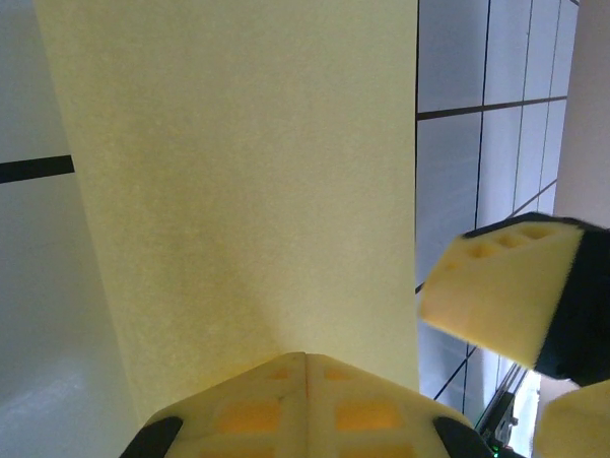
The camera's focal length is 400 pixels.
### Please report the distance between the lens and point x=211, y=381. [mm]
130 mm

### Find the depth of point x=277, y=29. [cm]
12.8 cm

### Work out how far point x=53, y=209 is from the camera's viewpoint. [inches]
3.4 in

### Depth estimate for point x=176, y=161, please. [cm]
10.8 cm

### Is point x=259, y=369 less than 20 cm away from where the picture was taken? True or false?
true

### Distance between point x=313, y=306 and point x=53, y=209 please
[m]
0.104 m

